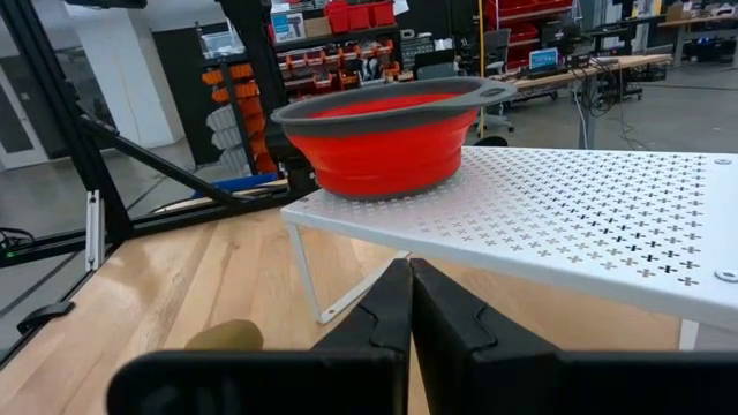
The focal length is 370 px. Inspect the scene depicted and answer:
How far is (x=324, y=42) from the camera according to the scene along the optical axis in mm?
2161

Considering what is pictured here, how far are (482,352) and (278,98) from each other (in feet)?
2.26

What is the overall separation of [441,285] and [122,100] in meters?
5.95

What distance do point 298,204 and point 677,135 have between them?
3.67 meters

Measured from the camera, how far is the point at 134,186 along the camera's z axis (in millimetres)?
3979

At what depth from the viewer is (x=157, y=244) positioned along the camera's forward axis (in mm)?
673

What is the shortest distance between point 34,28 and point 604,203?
0.81 metres

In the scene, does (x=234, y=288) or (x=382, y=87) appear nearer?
(x=382, y=87)

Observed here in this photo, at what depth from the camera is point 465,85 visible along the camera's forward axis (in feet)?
1.19

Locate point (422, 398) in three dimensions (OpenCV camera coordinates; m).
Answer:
(0.041, 0.148, 0.293)

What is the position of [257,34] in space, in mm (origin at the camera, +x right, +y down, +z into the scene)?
(-190, -296, 626)

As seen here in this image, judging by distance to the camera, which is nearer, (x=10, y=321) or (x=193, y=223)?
(x=193, y=223)

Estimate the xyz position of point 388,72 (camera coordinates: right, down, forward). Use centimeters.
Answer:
(10.5, -84.5, 228.4)

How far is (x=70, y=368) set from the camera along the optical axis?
39.5cm

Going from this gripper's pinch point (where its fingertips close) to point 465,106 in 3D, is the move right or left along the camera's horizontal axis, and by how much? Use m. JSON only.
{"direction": "right", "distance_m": 0.052}

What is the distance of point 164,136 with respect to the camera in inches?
199.72

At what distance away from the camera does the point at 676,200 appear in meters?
0.24

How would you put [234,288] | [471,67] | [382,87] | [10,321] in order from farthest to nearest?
1. [471,67]
2. [10,321]
3. [234,288]
4. [382,87]

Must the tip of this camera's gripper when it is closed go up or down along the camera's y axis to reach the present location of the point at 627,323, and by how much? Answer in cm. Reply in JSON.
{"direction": "down", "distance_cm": 8.2}

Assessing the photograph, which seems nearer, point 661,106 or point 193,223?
point 193,223

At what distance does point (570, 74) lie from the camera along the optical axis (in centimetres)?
235.3

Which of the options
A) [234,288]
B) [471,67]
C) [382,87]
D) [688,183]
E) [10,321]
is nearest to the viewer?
[688,183]

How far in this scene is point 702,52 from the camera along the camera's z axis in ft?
15.66

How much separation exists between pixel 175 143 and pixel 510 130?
14.301 feet

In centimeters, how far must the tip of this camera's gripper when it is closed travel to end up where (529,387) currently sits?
7.0

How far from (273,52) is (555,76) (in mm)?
2186

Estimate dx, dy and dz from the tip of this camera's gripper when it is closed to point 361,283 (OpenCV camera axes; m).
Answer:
(-0.022, 0.070, 0.345)
